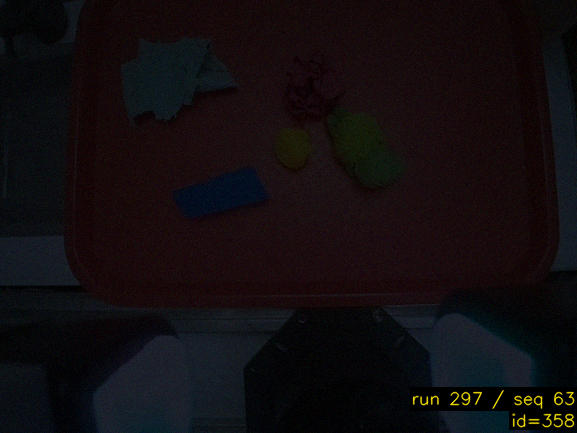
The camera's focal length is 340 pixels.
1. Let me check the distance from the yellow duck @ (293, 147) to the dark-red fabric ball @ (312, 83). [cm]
roughly 5.2 centimeters
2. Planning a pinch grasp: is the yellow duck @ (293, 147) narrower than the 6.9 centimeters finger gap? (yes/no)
yes
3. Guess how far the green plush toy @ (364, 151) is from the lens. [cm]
roughly 25.9 centimeters
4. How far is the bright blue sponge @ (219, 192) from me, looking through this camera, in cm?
roughly 26.8 centimeters
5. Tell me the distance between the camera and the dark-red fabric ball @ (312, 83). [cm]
roughly 26.3 centimeters
